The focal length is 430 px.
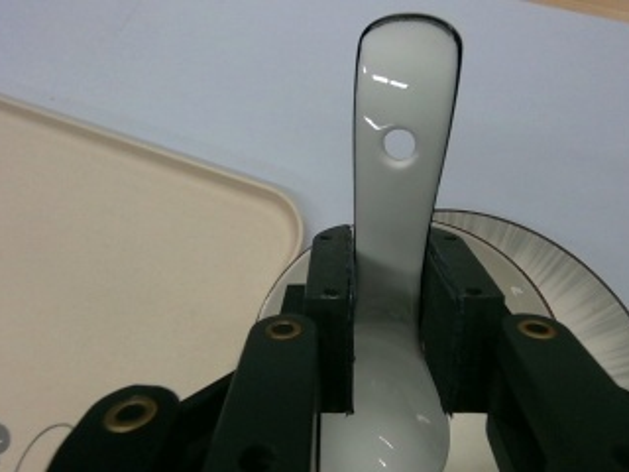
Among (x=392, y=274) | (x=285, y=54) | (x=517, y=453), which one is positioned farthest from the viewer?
(x=285, y=54)

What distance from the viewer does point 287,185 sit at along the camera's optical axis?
0.275m

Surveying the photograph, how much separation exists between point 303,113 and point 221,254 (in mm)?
116

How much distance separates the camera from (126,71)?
0.338 metres

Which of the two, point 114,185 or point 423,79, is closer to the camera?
point 423,79

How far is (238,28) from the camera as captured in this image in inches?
13.61

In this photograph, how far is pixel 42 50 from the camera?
36.0 centimetres

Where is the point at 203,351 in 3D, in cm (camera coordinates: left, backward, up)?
(5.9, -23.3, -6.1)

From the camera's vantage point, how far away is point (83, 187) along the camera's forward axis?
29.1 cm

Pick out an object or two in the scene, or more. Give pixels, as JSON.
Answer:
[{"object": "glossy white ceramic spoon", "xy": [401, 177]}]

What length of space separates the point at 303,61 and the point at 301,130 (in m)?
0.066

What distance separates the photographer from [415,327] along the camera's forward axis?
0.093 m

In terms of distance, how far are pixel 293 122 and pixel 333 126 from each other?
28 millimetres

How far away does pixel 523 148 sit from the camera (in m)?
0.265

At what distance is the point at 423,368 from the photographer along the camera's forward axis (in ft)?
0.296

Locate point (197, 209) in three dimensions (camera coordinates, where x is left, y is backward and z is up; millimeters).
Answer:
(72, -273, 17)

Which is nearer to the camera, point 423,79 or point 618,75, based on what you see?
point 423,79

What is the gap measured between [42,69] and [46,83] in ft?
0.056
